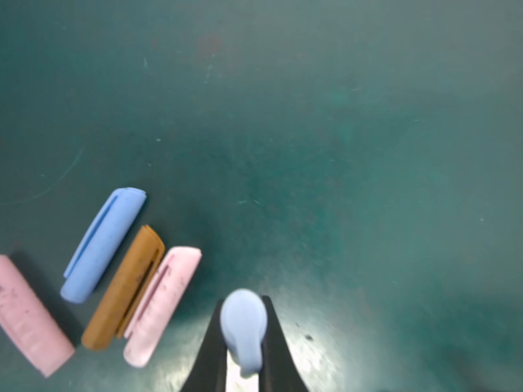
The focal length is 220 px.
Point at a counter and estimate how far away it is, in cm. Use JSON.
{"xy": [302, 136], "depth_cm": 15.2}
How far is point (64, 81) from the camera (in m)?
0.129
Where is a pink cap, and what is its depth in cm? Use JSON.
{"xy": [22, 314], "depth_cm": 10.5}
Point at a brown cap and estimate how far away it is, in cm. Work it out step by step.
Location: (124, 288)
Endpoints: (110, 282), (141, 299)
Span in pixels = √((141 - 110)² + (299 - 282)²) = 35 px
Physical span ≈ 1.7 cm
Distance = focal length × physical span / span in pixels = 220 × 1.7 / 35 = 10.7 cm
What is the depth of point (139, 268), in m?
0.114
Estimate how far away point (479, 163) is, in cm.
17.7
